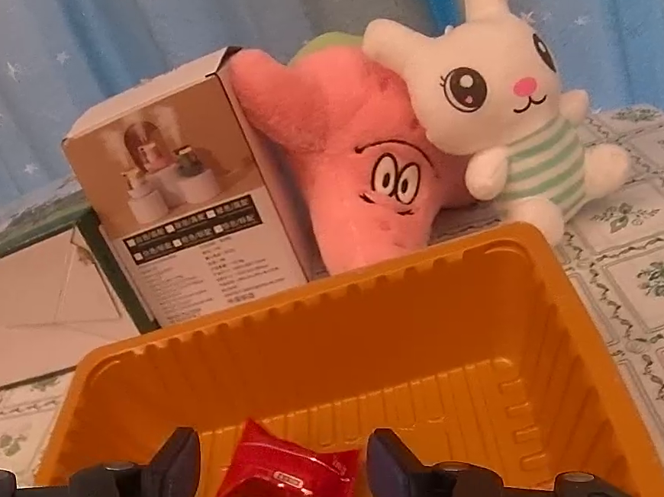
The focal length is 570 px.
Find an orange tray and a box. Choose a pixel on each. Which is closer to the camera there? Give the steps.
Orange tray: pixel (468, 347), depth ≈ 29.5 cm
Box: pixel (201, 219), depth ≈ 41.8 cm
Depths: 29.5 < 41.8
Closer: orange tray
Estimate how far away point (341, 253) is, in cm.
37.9
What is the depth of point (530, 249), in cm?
25.5
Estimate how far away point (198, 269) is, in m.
0.443
